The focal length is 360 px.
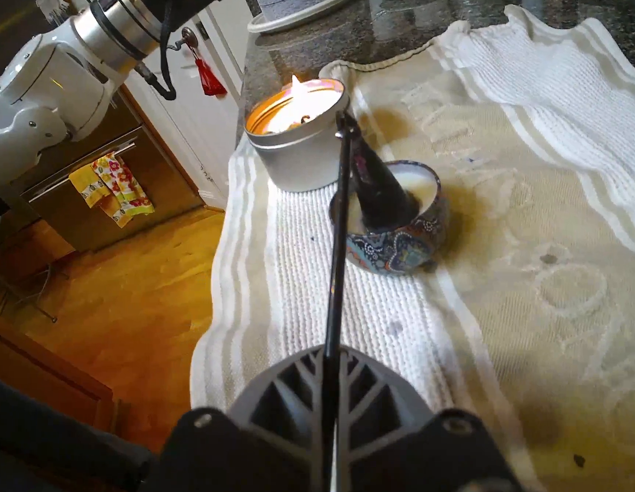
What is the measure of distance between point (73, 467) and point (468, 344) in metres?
1.106

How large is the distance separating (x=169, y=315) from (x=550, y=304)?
1659 mm

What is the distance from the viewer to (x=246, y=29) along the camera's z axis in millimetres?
980

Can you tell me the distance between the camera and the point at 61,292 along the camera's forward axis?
2.102 meters

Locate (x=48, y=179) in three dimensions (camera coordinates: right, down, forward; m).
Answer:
(-1.519, -0.376, 1.873)

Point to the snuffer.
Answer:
(336,258)

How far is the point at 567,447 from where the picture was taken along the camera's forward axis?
4.17 inches

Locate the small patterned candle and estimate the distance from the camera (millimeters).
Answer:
(393, 237), 161 millimeters

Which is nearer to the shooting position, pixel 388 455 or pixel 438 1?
pixel 388 455

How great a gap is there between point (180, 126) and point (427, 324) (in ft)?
5.611

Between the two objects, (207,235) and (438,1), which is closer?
(438,1)

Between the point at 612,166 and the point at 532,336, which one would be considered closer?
the point at 532,336

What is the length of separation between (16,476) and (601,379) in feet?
3.480

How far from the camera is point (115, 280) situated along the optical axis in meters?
1.946

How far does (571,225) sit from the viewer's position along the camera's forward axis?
0.169 m

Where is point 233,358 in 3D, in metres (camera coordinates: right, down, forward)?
(-0.042, 0.056, 0.174)

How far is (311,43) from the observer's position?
0.573 metres

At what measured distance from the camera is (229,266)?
0.777ft

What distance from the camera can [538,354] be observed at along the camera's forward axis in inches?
5.12
